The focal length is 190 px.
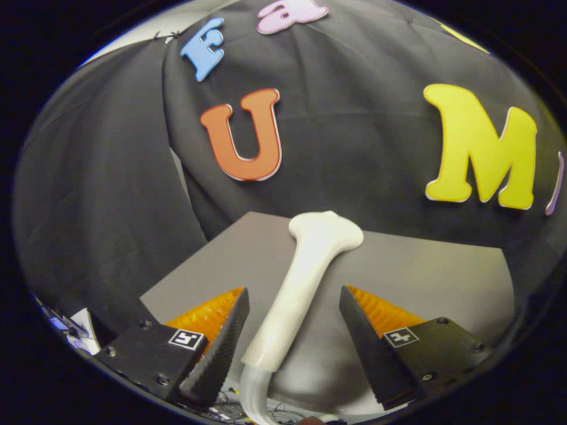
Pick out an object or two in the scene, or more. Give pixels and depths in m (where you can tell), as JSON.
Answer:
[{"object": "grey table", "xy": [432, 277], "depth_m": 0.151}, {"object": "white garment steamer", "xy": [320, 242]}, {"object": "black cloth wall", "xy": [101, 195]}, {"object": "pale hose", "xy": [253, 395]}]

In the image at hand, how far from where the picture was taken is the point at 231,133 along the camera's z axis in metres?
0.484

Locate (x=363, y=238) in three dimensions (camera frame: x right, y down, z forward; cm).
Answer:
(10.4, 4.0, 23.2)

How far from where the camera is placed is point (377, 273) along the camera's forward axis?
180 mm

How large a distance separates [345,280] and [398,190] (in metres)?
0.320

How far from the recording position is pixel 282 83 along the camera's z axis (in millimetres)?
348

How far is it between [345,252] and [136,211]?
0.656 metres

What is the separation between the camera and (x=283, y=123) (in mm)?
412

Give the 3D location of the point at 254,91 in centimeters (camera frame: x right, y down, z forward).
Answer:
(-8.2, -35.7, 38.7)

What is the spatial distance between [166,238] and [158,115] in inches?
20.85

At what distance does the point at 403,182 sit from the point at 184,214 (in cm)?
72.1

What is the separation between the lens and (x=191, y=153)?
1.860ft

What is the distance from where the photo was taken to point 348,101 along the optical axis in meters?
0.319

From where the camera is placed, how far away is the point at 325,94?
32.8cm

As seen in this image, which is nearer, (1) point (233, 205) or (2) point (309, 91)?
(2) point (309, 91)

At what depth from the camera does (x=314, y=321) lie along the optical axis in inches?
5.65

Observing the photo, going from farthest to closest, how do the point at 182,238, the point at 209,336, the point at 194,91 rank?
the point at 182,238 → the point at 194,91 → the point at 209,336

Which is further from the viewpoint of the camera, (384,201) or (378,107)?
(384,201)
